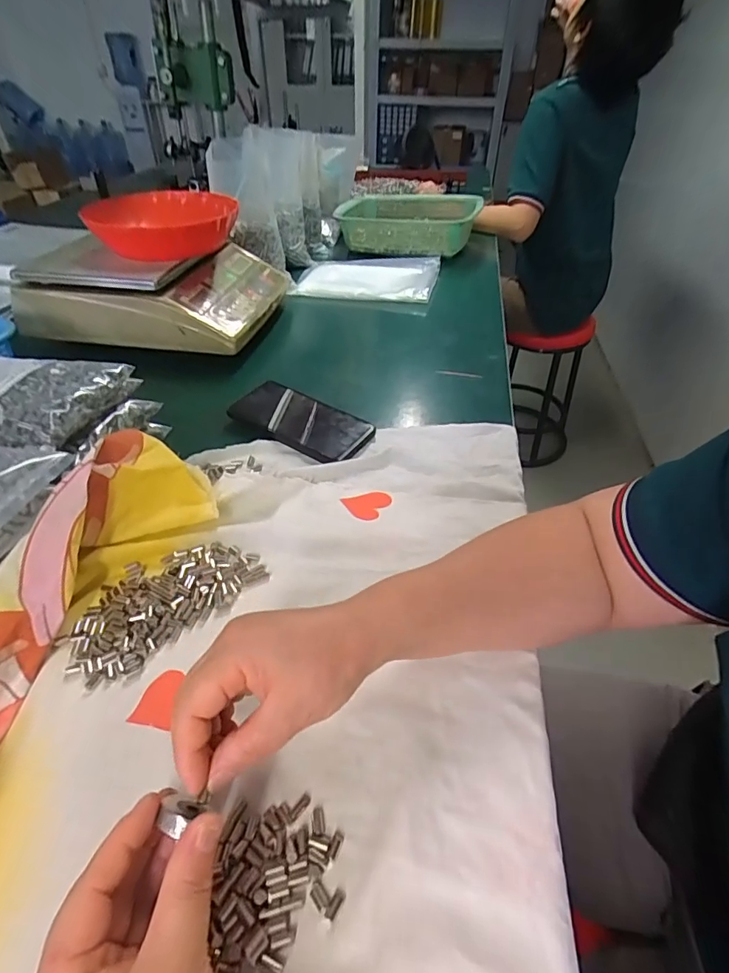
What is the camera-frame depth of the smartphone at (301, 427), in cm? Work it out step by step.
Edges: (241, 397), (361, 449)
Real size across the view ≈ 14.6 cm
Size in pixels = sqrt((361 - 241)^2 + (449 - 397)^2) = 131 px
Focal length ≈ 480 px
Distance = focal length * real size / size in pixels = 480 * 14.6 / 131 = 53.5 cm
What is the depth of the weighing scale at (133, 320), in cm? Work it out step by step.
Edges: (17, 331), (290, 282)
Real size across the view ≈ 43.0 cm
Size in pixels = sqrt((290 - 17)^2 + (331 - 282)^2) = 277 px
Distance = focal length * real size / size in pixels = 480 * 43.0 / 277 = 74.5 cm
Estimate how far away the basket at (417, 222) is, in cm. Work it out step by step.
Edges: (333, 214), (475, 219)
Real size across the view ≈ 30.9 cm
Size in pixels = sqrt((475 - 333)^2 + (219 - 214)^2) = 142 px
Distance = focal length * real size / size in pixels = 480 * 30.9 / 142 = 104.5 cm
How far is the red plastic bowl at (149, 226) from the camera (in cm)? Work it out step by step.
Edges: (79, 216), (237, 216)
Real size across the view ≈ 22.7 cm
Size in pixels = 237 - 79 = 158 px
Distance = focal length * real size / size in pixels = 480 * 22.7 / 158 = 69.0 cm
